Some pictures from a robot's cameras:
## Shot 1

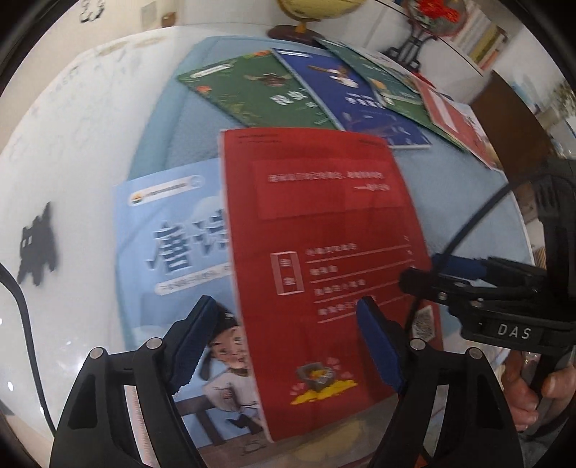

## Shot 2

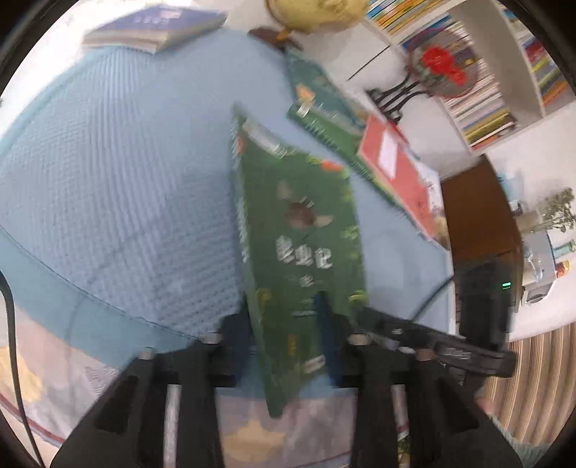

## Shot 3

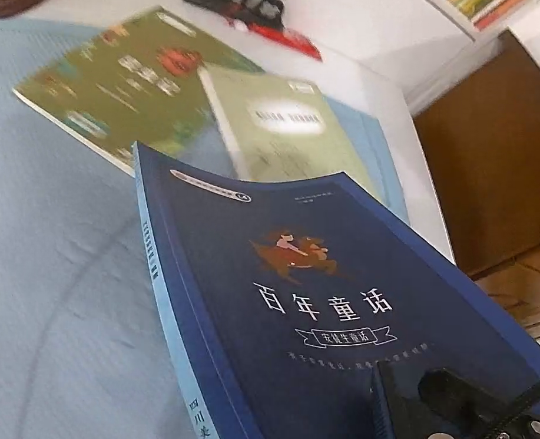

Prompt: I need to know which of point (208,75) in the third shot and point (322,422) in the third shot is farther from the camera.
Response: Point (208,75) in the third shot

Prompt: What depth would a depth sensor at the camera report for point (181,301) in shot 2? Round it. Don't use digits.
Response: Five inches

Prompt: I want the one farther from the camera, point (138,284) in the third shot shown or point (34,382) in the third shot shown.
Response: Point (138,284) in the third shot shown

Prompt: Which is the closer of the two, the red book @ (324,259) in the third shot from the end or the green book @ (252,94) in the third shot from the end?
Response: The red book

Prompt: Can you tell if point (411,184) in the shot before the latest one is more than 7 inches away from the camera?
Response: Yes

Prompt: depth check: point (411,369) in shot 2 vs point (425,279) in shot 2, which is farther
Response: Point (425,279) in shot 2

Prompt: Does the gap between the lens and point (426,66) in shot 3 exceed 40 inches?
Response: No

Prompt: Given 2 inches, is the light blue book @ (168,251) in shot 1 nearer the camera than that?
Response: No

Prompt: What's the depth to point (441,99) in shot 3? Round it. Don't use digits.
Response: Twenty-four inches

